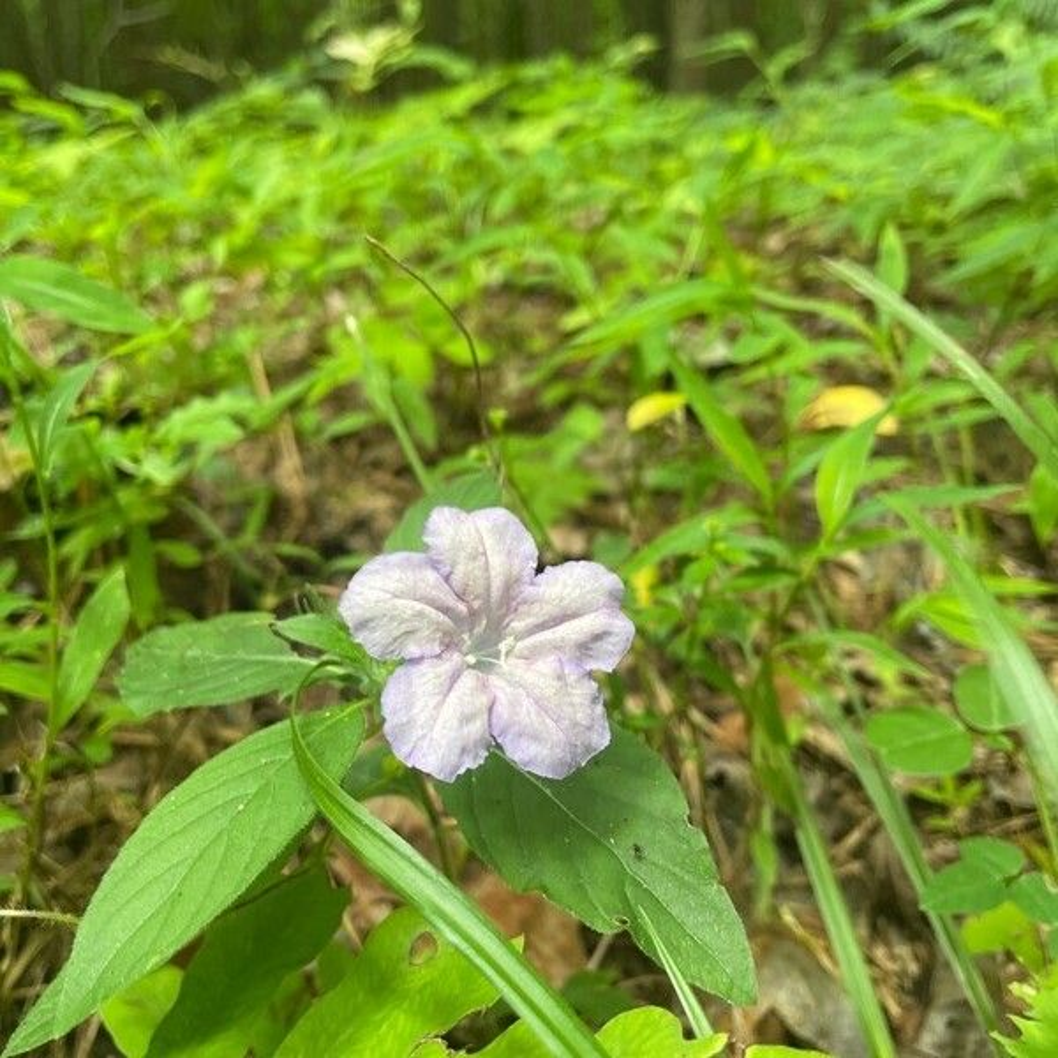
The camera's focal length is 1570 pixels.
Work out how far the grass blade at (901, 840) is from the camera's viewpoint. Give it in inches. It's 11.8 in away.
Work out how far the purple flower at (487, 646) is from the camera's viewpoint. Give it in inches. It's 10.1 in away.
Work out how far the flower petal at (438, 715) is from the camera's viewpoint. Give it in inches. It's 9.5 in away.
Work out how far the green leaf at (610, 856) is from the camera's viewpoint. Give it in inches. It's 9.6 in away.
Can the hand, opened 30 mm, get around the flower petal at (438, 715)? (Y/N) Y
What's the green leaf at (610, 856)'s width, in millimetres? Best guess: 26 mm.
